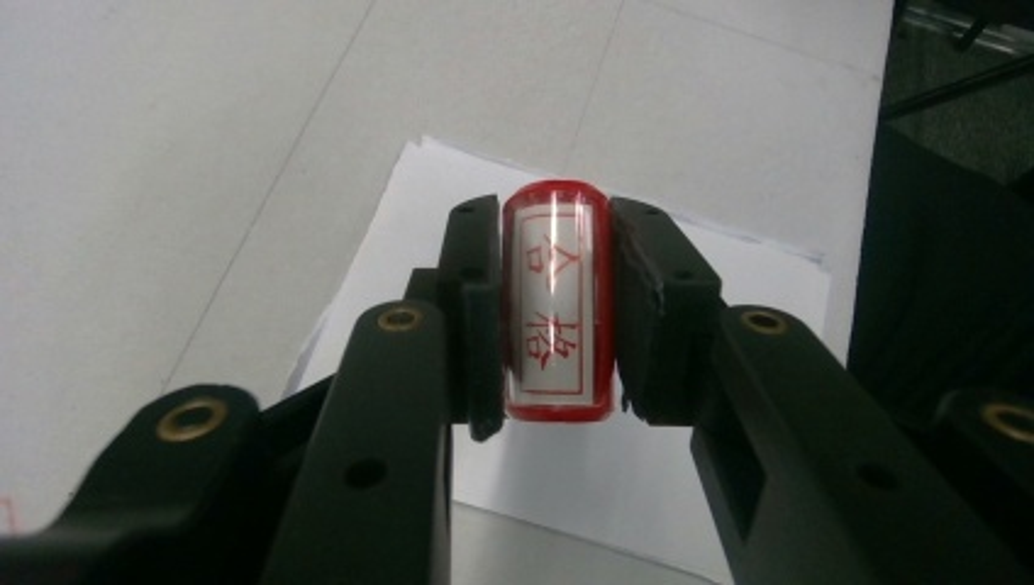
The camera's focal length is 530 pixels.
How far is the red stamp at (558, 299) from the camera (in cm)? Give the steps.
True span ~ 4.7 cm
Endpoints: (558, 181), (558, 420)
Apparent span = 420 - 181 = 239 px
Depth = focal length * true span / apparent span = 530 * 4.7 / 239 = 10.4 cm
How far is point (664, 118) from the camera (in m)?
0.193
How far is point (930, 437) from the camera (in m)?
0.065
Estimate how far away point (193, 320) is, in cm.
16.2
